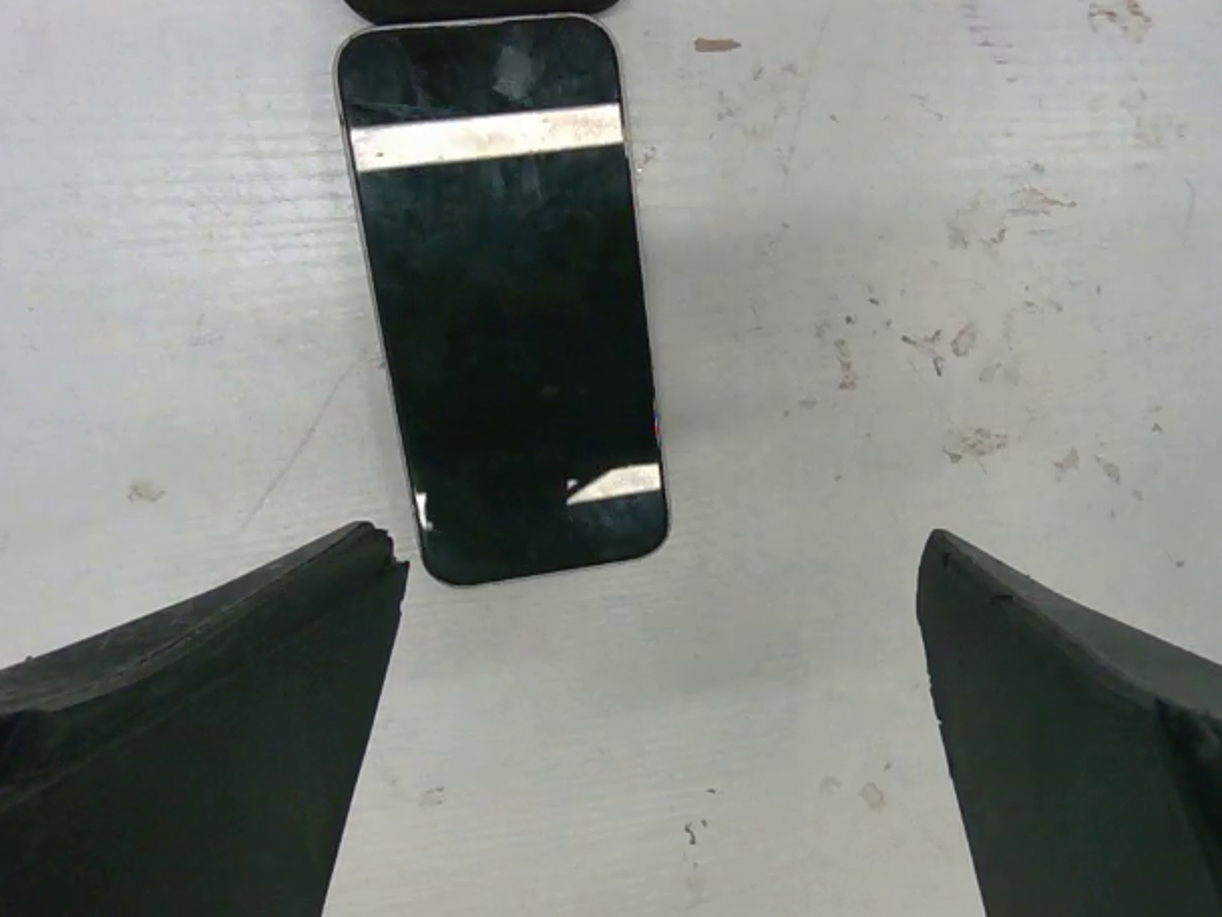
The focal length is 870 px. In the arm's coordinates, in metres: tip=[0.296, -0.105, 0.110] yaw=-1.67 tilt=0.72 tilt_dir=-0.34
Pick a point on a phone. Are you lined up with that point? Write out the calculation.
Phone: at (481, 101)
Spot straight below the gripper: (596, 440)
Offset right in the picture ~ -0.028 m
Offset up in the picture ~ 0.089 m
Picture right, in the arm's axes = (cos(yaw), sin(yaw)) = (cos(-1.67), sin(-1.67)) = (-0.099, -0.995)
Picture up, in the arm's axes = (-sin(yaw), cos(yaw)) = (0.995, -0.099)
Move = offset right * picture right + offset up * picture up = -0.028 * (-0.099, -0.995) + 0.089 * (0.995, -0.099) = (0.091, 0.019) m
Target = tip + move = (0.296, -0.105) + (0.091, 0.019) = (0.387, -0.086) m
Length of the move = sqrt(0.091**2 + 0.019**2) = 0.093 m
Lined up (within 0.02 m)? 0.093 >= 0.02, so no
